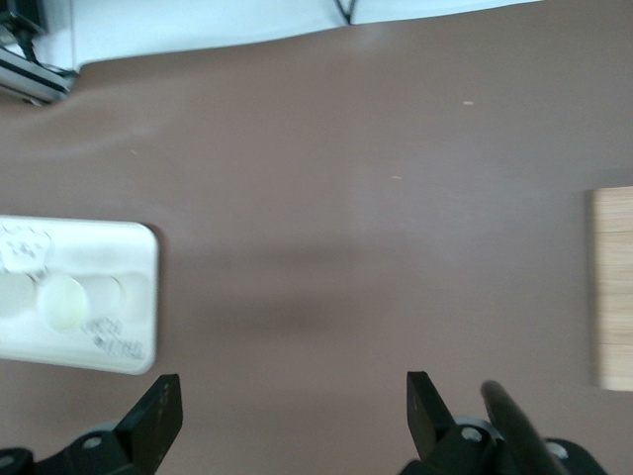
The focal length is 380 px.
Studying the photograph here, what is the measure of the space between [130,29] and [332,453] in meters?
0.67

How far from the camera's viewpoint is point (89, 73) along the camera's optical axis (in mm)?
575

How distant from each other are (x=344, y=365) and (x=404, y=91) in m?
0.37

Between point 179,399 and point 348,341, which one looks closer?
point 179,399

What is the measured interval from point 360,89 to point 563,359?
1.395ft

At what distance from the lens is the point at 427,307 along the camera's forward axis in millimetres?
493

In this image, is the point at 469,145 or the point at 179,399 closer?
the point at 179,399

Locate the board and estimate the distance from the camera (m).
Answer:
[612, 286], 0.443 m

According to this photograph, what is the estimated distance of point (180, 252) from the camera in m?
0.55

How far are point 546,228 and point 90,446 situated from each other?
0.51 meters

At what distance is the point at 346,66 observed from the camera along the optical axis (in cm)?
50.7

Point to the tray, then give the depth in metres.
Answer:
[119, 347], 0.571 metres

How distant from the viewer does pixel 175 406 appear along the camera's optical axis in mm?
144

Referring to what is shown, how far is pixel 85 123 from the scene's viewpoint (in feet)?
1.89

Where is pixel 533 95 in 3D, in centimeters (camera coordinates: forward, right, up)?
(46.7, 26.5, 17.7)

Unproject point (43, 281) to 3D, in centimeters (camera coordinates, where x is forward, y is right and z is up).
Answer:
(59.5, -43.3, -6.7)

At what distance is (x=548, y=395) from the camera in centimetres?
46.8

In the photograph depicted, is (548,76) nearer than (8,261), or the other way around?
(548,76)

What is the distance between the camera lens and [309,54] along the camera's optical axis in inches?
20.31
